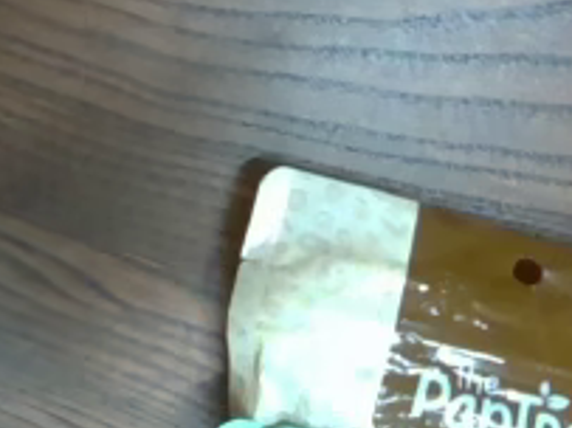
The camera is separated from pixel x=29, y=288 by 27.2cm.
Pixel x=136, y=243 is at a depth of 27.4cm.
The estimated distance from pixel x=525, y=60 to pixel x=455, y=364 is 8.9cm.
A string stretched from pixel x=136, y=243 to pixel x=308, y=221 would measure 5.3cm.
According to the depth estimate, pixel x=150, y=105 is 26.6cm from the camera.
